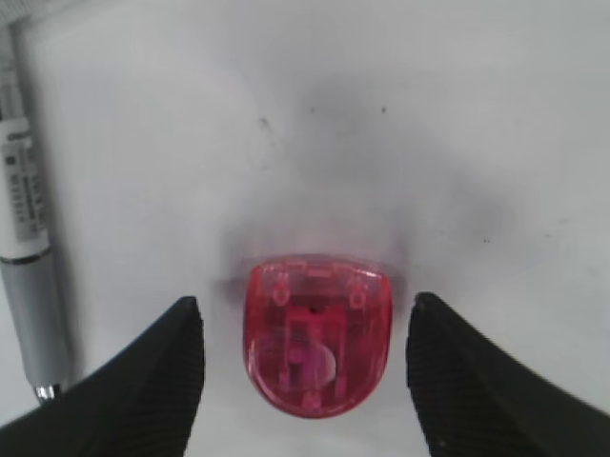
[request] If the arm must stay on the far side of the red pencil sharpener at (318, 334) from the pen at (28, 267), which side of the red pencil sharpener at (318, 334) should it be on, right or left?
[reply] Right.
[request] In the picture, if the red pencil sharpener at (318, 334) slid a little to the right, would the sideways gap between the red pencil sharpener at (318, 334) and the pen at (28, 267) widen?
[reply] Yes.
